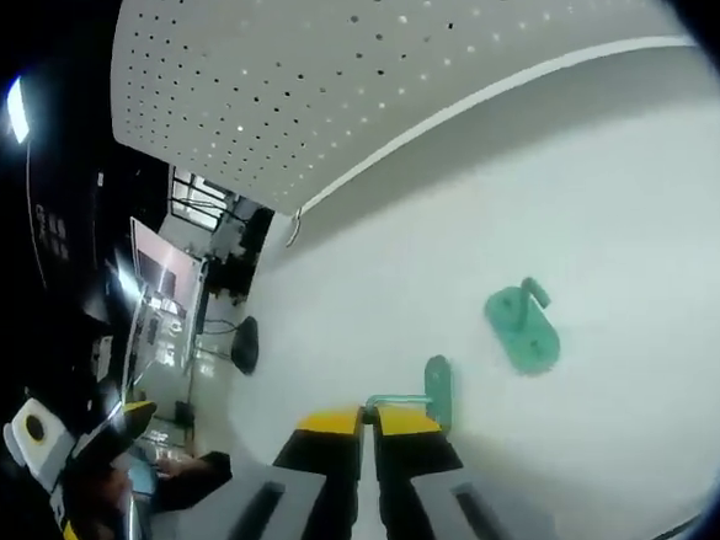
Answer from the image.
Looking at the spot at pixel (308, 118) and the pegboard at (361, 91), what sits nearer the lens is the pegboard at (361, 91).
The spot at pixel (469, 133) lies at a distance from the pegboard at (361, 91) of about 103 mm.
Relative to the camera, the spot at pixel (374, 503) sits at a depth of 119 mm.
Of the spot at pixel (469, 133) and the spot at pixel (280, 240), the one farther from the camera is the spot at pixel (280, 240).
